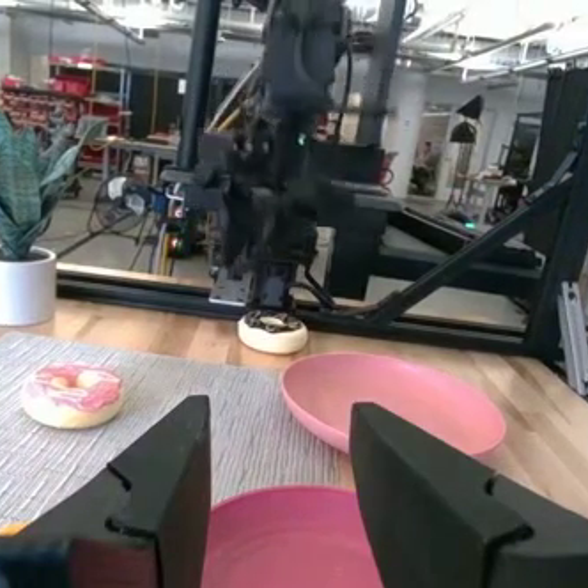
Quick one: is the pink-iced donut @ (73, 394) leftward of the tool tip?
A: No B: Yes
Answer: B
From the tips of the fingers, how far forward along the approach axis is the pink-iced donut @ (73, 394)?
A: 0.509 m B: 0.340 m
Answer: B
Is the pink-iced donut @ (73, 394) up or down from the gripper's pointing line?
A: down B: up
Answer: A
